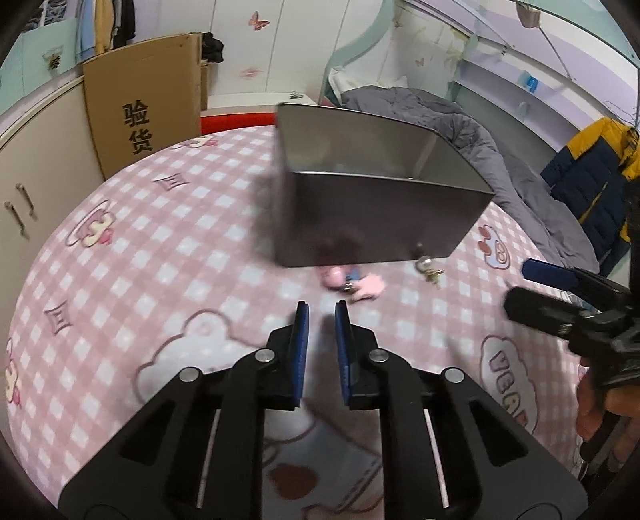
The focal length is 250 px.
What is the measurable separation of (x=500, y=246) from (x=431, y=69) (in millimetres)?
1996

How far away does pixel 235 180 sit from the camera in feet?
0.624

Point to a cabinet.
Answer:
(36,192)

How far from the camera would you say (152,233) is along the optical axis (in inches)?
5.52

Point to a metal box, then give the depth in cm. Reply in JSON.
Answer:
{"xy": [376, 208], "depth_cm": 12.3}

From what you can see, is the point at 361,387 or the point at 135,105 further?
the point at 135,105

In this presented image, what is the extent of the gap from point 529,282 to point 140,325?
1.069ft

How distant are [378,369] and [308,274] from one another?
3.32 inches

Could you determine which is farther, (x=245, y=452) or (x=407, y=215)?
(x=407, y=215)

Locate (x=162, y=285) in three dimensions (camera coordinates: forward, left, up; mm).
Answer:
(120, 92, -22)

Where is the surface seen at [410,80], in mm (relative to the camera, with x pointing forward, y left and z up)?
(1511, -688, 1290)

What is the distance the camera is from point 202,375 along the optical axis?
0.221 feet

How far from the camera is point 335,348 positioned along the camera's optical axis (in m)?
0.121

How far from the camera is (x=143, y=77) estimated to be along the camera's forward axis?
50.9 cm

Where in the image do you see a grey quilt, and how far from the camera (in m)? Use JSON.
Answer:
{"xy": [460, 120], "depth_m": 0.876}

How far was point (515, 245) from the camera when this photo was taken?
223 mm

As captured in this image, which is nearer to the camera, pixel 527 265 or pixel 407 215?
pixel 407 215

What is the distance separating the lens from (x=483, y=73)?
127.3 centimetres

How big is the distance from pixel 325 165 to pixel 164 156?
0.528ft

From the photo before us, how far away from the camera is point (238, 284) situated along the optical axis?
0.133 m

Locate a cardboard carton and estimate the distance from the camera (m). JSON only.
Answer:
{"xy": [144, 100], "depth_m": 0.577}

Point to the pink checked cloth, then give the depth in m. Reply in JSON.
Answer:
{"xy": [160, 240], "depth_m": 0.138}
